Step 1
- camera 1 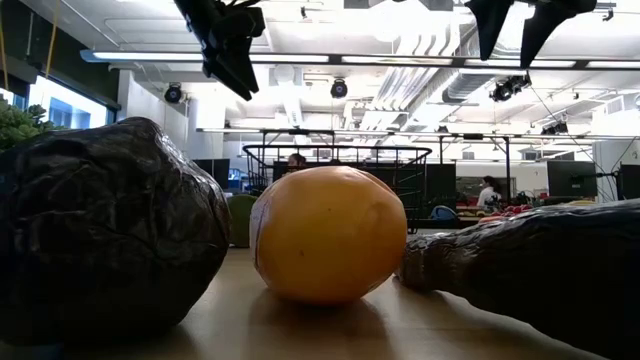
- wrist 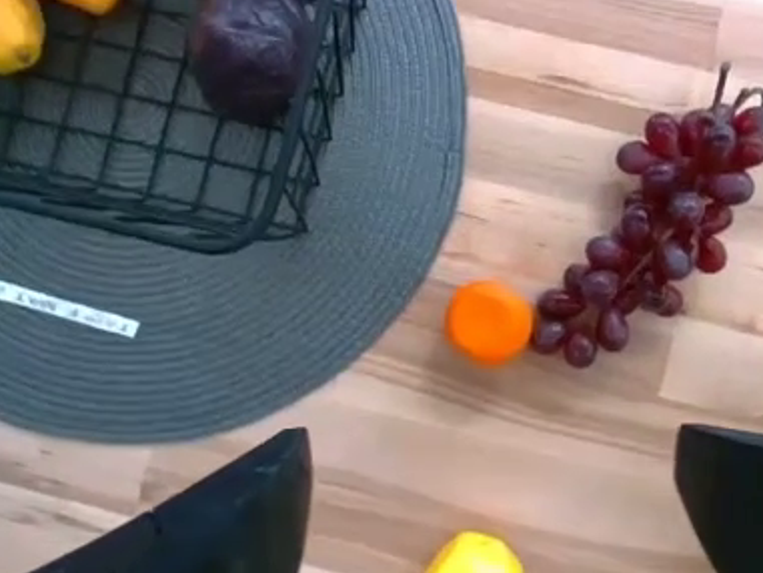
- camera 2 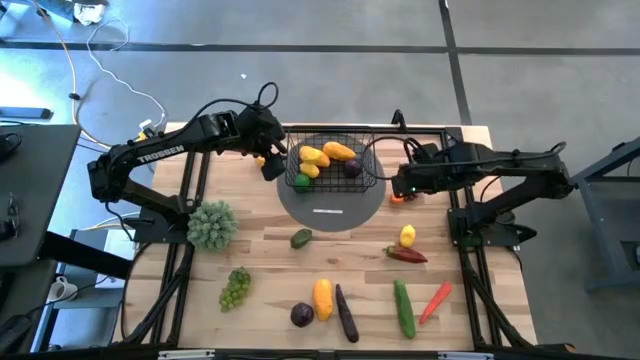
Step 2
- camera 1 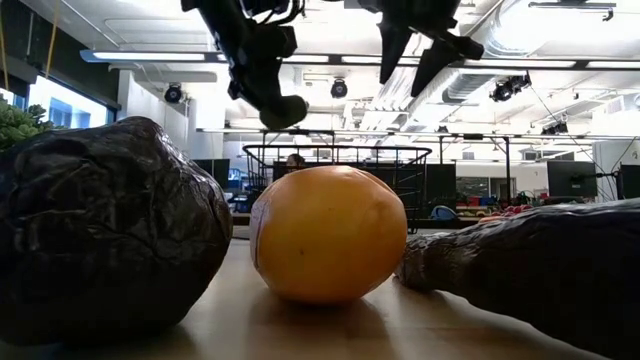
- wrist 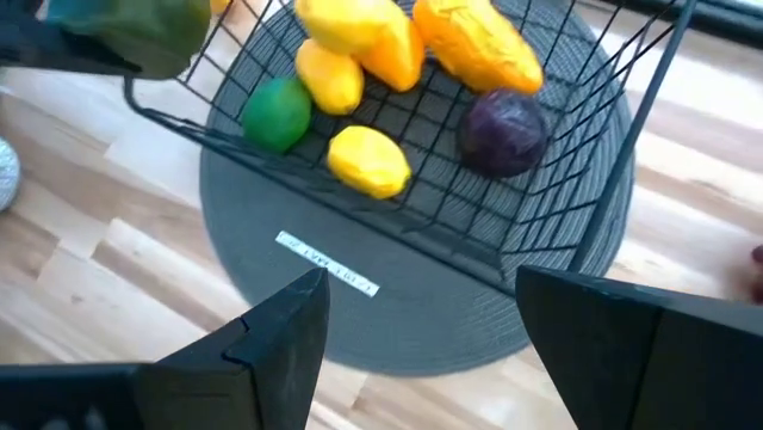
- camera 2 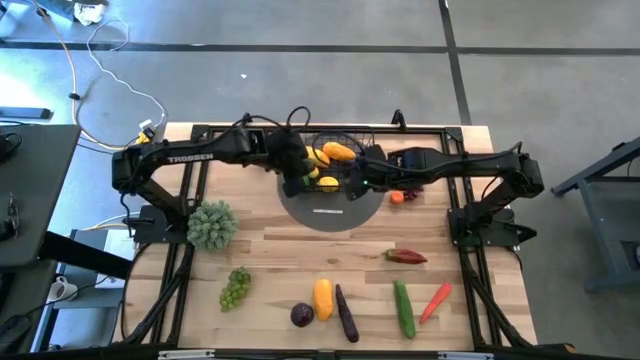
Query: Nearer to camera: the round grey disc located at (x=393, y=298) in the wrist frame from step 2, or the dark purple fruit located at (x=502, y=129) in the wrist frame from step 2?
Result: The dark purple fruit is nearer.
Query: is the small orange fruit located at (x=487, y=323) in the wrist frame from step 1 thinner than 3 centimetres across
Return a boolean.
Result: False
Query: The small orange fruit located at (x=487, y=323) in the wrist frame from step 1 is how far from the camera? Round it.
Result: Its depth is about 32 centimetres.
